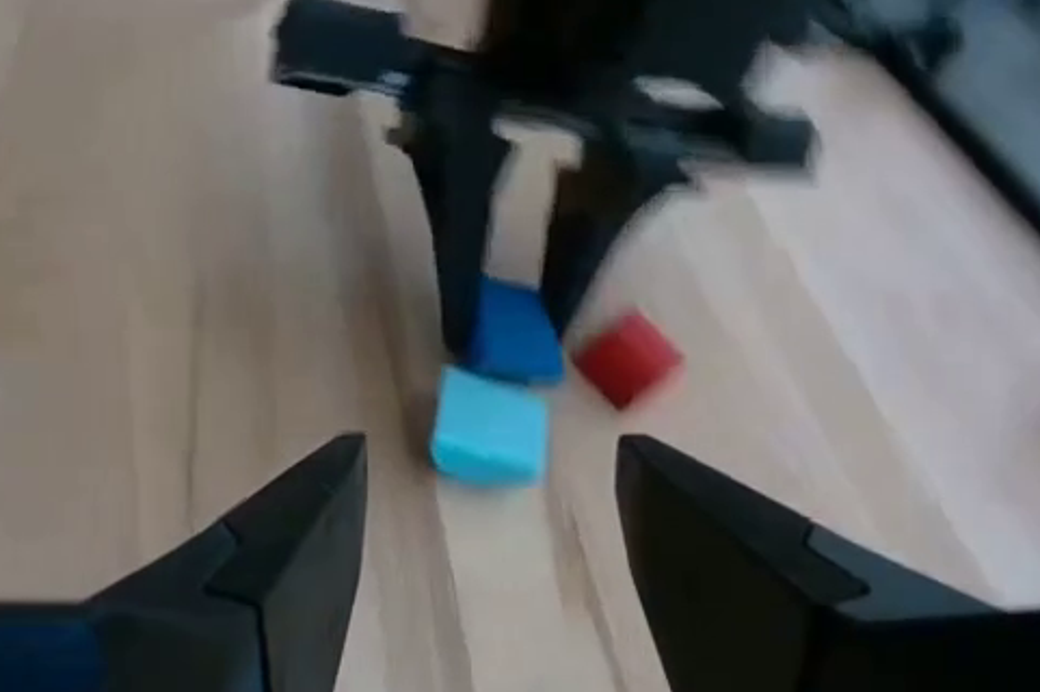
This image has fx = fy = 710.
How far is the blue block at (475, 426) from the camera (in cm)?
23.2
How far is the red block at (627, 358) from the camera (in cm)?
27.7
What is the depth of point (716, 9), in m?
0.178
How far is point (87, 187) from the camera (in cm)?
24.2
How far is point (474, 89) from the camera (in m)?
0.208
